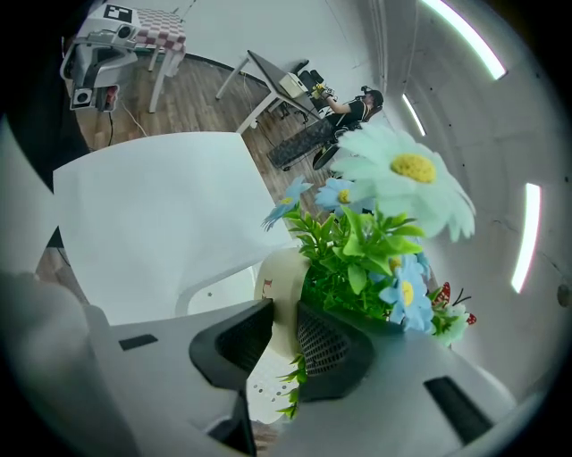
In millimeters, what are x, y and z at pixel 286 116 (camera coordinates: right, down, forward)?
(7, -2539, 2452)

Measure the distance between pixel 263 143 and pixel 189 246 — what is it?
194.5 cm

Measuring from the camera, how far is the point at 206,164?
0.343 meters

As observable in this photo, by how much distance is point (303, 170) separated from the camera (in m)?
2.401

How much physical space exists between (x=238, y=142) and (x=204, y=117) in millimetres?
1310

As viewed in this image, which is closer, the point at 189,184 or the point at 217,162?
the point at 189,184

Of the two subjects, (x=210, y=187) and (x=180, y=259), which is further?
(x=210, y=187)

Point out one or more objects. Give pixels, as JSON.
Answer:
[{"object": "flowers", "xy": [375, 240]}]

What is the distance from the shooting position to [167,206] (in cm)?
25.5

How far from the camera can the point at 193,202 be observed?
0.999 ft

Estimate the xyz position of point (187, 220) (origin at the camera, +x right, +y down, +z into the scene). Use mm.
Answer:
(-244, -27, 289)

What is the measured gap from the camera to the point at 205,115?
1.081m

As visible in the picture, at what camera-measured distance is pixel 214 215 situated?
13.55 inches

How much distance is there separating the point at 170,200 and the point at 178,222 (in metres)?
0.059

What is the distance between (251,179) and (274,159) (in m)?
1.421

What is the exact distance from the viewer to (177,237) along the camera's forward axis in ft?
0.870

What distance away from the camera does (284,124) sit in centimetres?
231.0

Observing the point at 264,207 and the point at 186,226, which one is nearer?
the point at 186,226
